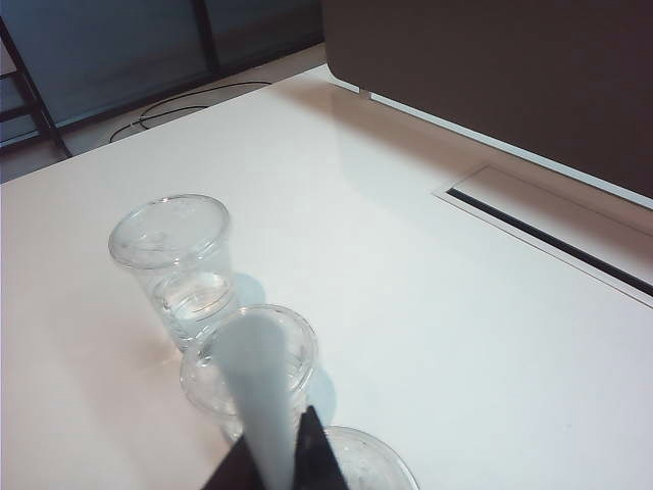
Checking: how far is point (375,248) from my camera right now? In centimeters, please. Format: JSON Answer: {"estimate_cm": 55.7}
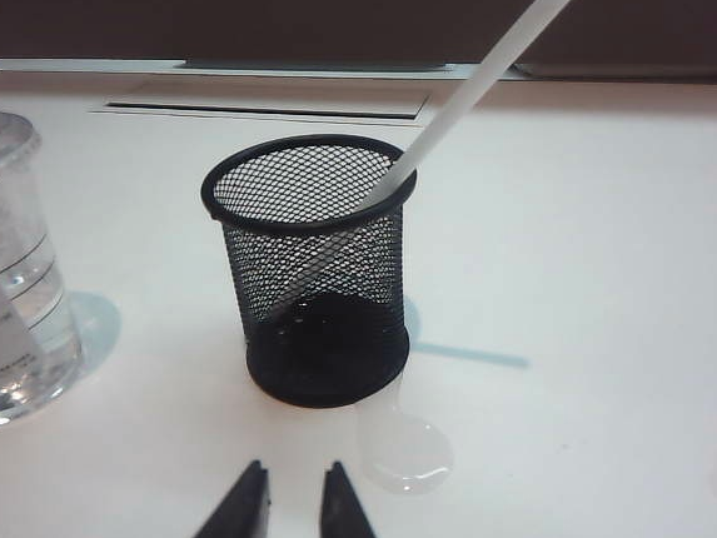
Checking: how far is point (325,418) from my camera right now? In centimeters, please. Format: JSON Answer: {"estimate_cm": 25.4}
